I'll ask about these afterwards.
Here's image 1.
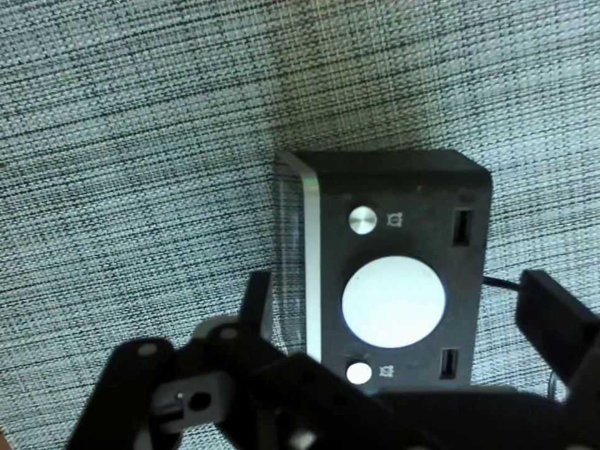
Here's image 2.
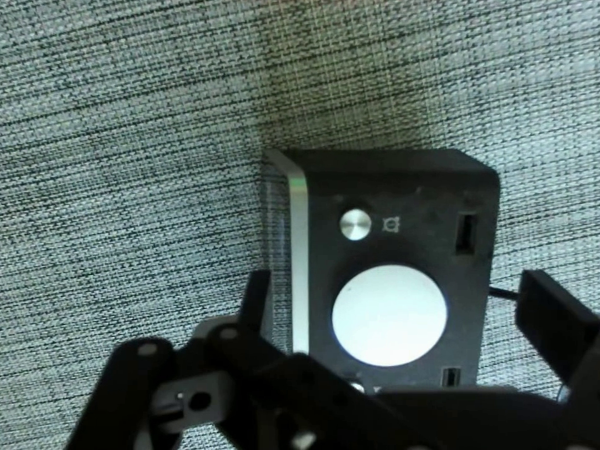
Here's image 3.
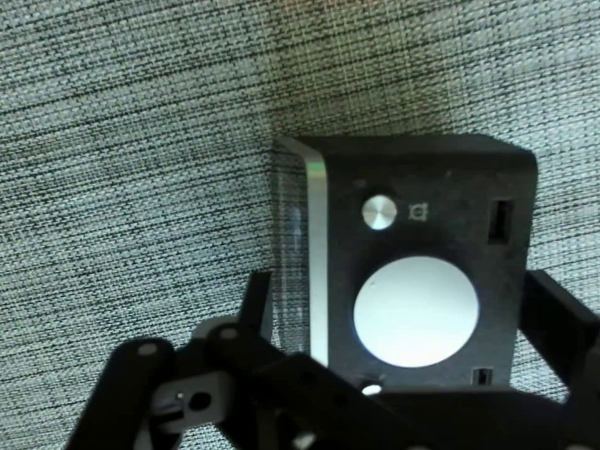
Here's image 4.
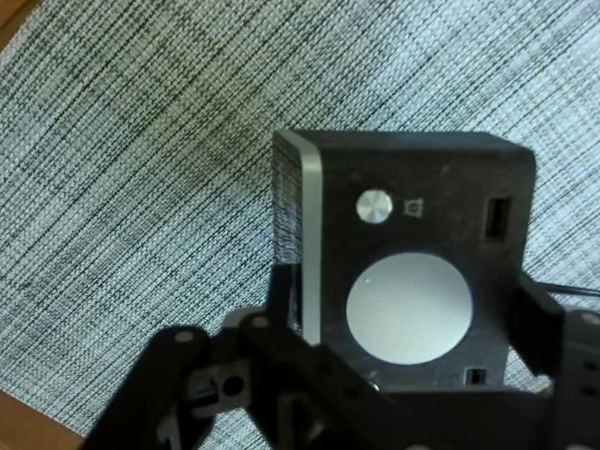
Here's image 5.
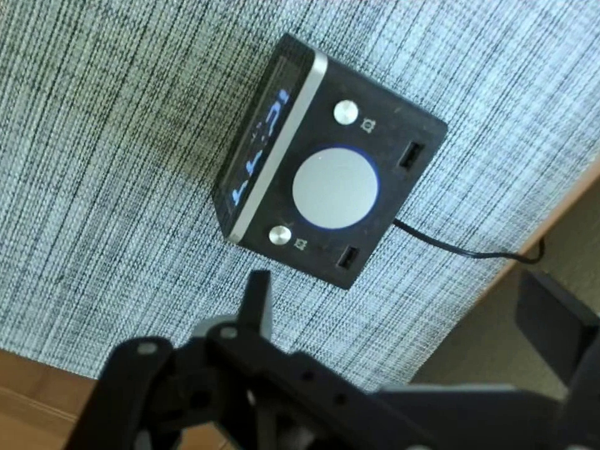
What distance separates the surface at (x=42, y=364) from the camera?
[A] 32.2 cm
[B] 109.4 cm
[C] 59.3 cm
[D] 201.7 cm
[A]
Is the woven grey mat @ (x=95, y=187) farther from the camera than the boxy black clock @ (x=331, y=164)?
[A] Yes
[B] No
[A]
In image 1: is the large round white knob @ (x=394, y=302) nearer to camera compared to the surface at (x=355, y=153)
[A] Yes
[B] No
[A]
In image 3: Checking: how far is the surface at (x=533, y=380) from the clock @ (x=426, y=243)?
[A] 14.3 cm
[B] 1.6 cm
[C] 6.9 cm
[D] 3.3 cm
[A]
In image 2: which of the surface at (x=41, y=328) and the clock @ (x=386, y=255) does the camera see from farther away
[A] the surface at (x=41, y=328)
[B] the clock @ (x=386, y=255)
[A]
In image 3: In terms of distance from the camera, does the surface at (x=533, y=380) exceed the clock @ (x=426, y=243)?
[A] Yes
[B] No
[A]
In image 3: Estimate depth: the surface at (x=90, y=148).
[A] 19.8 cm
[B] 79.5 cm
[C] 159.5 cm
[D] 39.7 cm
[A]
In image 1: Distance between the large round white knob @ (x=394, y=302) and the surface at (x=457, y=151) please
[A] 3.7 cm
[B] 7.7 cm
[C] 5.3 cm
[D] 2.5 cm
[B]
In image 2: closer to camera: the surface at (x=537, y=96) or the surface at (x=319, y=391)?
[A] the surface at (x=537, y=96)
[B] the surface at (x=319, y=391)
[B]
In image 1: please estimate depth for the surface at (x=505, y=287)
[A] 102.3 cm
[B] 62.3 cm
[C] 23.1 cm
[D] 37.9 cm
[C]
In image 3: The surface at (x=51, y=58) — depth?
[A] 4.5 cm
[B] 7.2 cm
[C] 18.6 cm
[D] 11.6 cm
[C]
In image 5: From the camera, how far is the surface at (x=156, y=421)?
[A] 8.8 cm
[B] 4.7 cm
[A]
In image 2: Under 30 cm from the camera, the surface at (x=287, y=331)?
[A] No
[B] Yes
[B]
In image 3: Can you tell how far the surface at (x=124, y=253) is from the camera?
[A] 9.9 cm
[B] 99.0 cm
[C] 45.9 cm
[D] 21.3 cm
[D]
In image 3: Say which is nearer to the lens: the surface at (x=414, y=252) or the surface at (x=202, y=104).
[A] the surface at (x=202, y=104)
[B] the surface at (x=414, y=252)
[B]
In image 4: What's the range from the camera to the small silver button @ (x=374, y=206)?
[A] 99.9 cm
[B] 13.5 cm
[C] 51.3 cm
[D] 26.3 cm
[B]
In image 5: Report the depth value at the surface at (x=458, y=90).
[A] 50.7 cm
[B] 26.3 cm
[B]
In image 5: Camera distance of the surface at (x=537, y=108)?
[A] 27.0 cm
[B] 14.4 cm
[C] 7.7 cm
[A]
